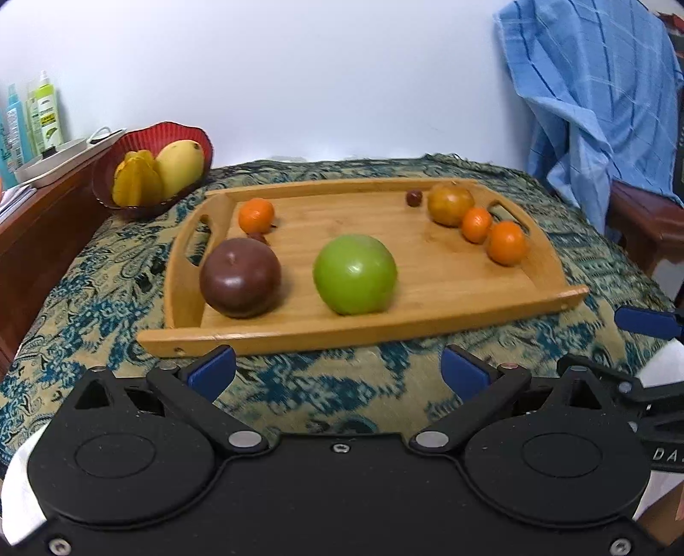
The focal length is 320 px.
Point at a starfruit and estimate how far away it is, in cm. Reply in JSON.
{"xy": [137, 180], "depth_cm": 36.3}
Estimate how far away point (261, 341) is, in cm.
20.7
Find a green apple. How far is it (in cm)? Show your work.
Position in the image: (354, 273)
Opposite edges: (313, 277), (397, 271)
Span in pixels = sqrt((397 - 313)**2 + (277 - 271)**2) = 84 px
Physical span ~ 5.9 cm
Depth = focal length * physical span / span in pixels = 320 * 5.9 / 84 = 22.5 cm
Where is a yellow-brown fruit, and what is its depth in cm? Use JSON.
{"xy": [450, 203], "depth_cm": 32.5}
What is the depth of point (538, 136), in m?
0.65
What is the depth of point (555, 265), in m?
0.26
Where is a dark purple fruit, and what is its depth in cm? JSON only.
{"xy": [240, 277], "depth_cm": 21.9}
